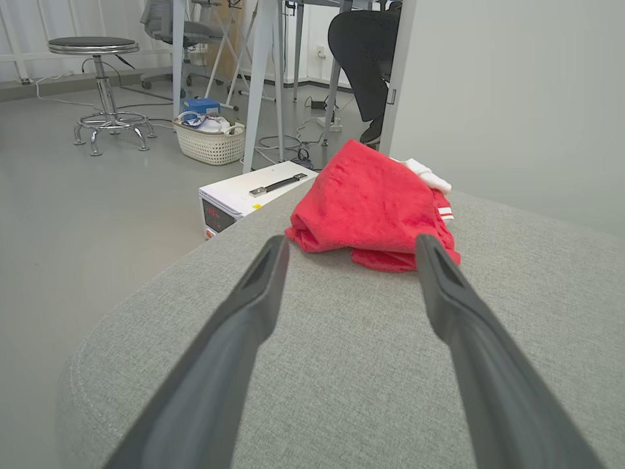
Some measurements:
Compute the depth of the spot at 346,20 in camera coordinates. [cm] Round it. ~122 cm
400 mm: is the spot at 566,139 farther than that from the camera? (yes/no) yes
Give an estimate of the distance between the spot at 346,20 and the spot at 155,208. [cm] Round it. ~102 cm
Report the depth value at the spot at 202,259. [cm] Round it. ~35 cm
